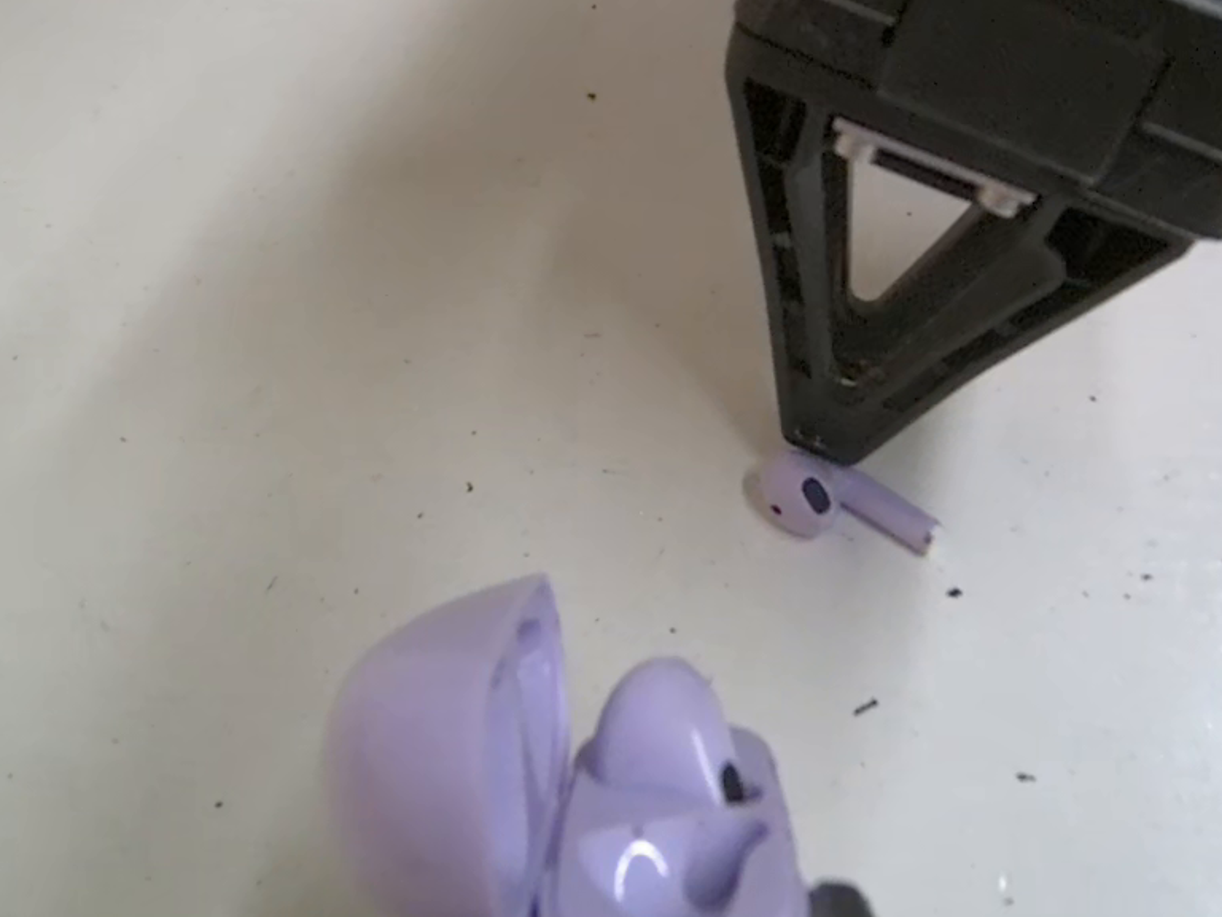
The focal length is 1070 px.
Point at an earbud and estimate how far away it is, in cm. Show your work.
Position in the image: (801, 489)
Edges: (748, 478), (933, 535)
Span in pixels = √((933 - 748)² + (535 - 478)²) = 194 px
Real span ≈ 3.5 cm
Depth = focal length · real span / span in pixels = 1070 · 3.5 / 194 = 19.3 cm
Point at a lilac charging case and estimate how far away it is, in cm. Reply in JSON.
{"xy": [610, 862], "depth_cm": 8.2}
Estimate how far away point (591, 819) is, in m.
0.09
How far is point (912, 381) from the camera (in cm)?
17.7
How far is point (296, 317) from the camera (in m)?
0.25
